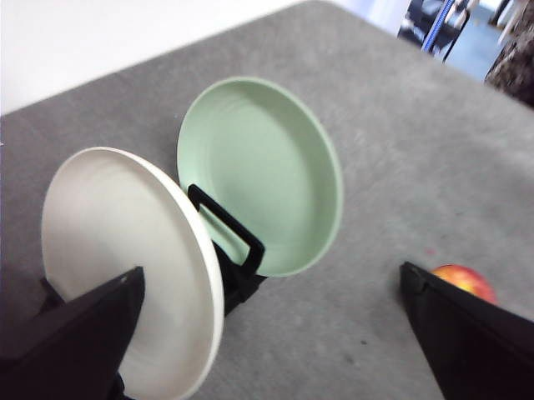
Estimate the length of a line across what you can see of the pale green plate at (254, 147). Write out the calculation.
True size ≈ 19.1 cm
Opposite edges: (199, 96), (330, 244)
Apparent size = √((330 - 199)² + (244 - 96)²) = 198 px
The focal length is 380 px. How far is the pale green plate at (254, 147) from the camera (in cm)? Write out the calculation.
Depth = focal length · true size / apparent size = 380 · 19.1 / 198 = 36.7 cm
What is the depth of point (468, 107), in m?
0.690
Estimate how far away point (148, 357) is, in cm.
30.4
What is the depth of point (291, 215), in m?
0.372
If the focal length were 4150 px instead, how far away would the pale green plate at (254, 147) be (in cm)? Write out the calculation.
Depth = focal length · true size / apparent size = 4150 · 19.1 / 198 = 400.3 cm
